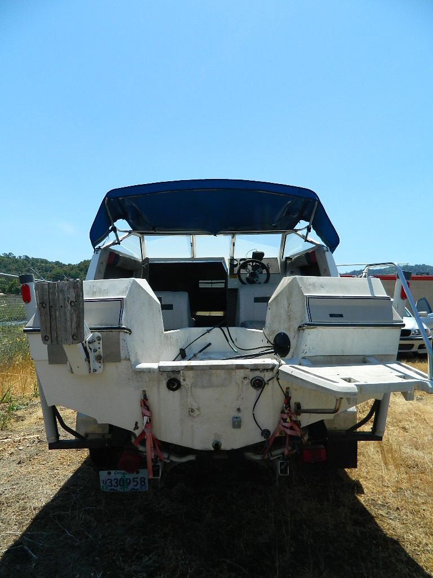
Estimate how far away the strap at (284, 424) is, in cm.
242.0
